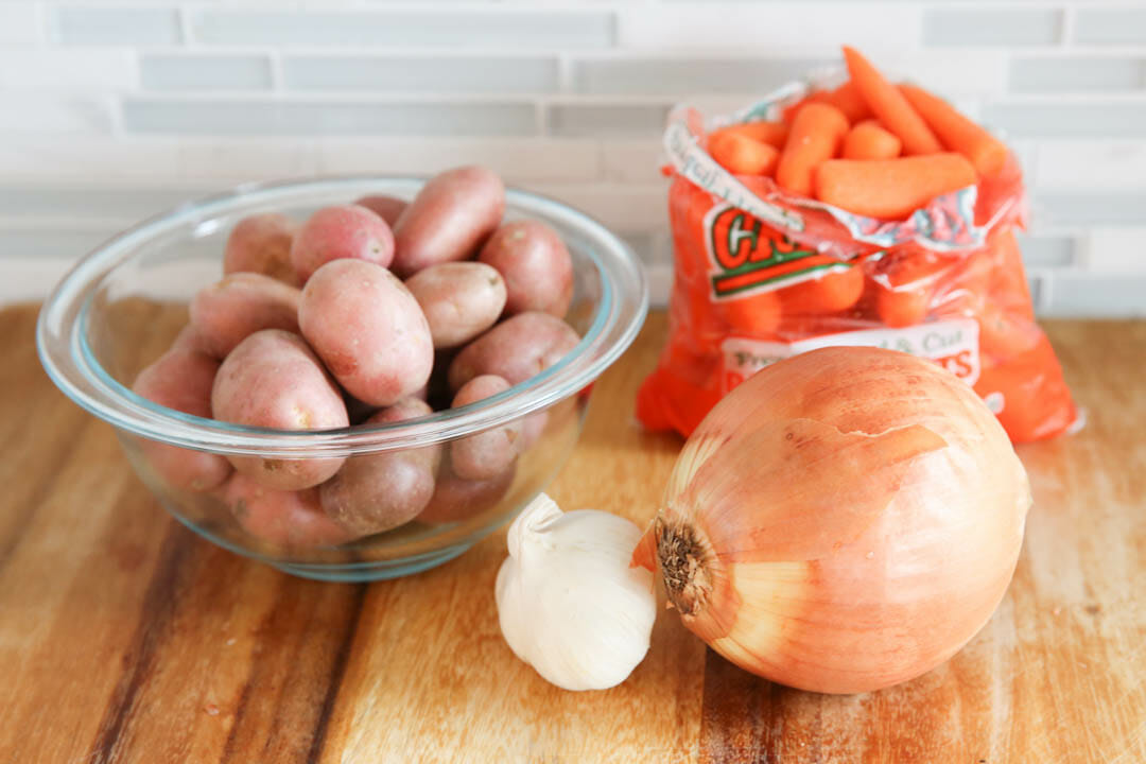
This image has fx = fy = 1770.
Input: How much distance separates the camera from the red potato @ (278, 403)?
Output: 59 centimeters
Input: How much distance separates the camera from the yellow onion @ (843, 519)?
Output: 55 centimeters
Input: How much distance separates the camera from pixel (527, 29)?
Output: 77 centimeters
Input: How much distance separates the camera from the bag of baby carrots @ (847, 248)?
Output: 67 centimeters
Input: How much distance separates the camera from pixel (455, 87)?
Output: 79 centimeters
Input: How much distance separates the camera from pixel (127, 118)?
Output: 82 centimeters
